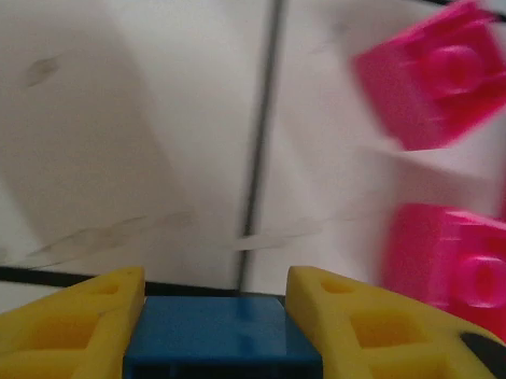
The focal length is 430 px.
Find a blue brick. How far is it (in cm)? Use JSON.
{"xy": [193, 341], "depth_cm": 7.2}
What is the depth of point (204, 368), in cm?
6.6
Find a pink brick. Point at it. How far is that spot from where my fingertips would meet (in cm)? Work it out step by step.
Where the fingertips would meet: pixel (213, 288), depth ≈ 9.4 cm
Pink brick: pixel (439, 78), depth ≈ 11.2 cm
Ahead = object depth - fingertip depth = 11.2 - 9.4 = 1.8 cm
Right of the fingertips ≈ 6.0 cm
Down from the fingertips ≈ -4.9 cm
Total distance = √(ahead² + right² + down²) = √(1.8² + 6.0² + (-4.9)²) = 8.0 cm
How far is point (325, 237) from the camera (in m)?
0.123
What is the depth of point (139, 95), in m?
0.116
